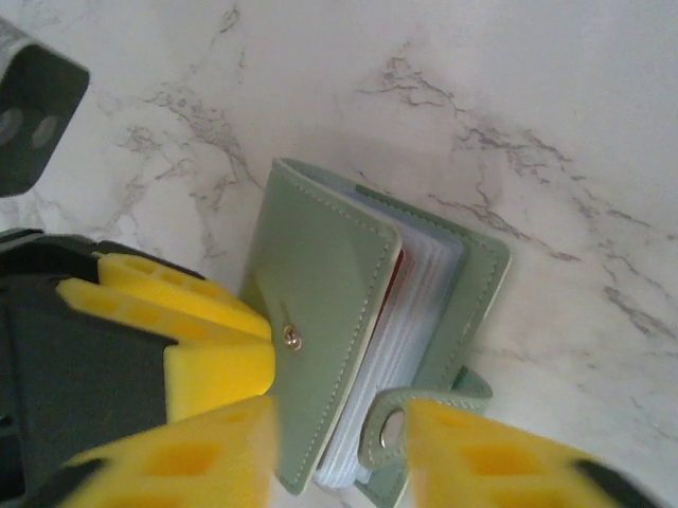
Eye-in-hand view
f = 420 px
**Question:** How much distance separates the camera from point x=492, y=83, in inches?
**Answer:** 4.8 inches

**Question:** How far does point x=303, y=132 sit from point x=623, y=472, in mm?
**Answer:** 149 millimeters

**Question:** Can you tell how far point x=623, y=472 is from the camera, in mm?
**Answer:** 113 millimeters

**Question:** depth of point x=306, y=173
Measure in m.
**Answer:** 0.153 meters

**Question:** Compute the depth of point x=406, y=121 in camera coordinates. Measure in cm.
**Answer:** 13.8 centimeters

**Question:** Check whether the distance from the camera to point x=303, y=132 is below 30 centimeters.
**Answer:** Yep

